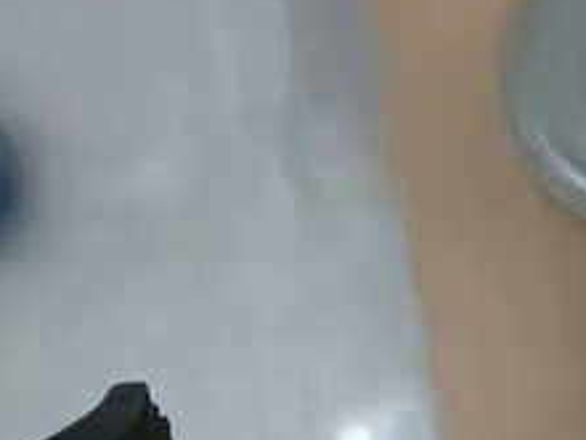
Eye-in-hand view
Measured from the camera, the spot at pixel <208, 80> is 34.6 centimeters away.
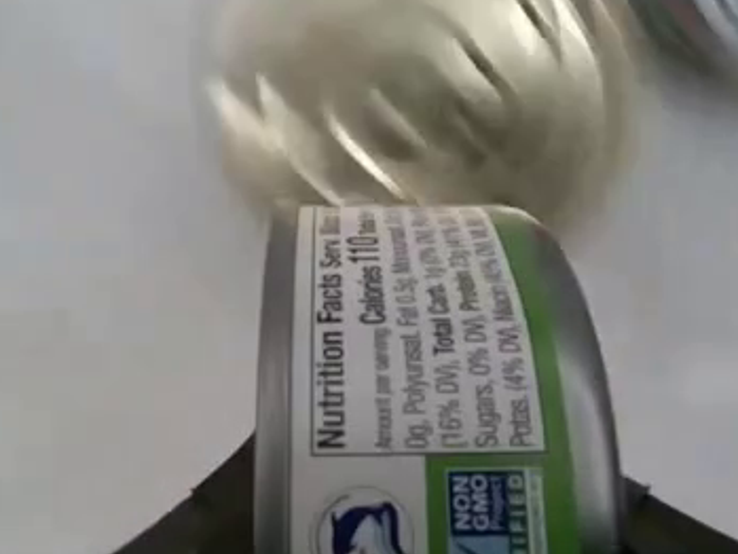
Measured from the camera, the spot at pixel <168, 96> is 20.1 centimeters away.
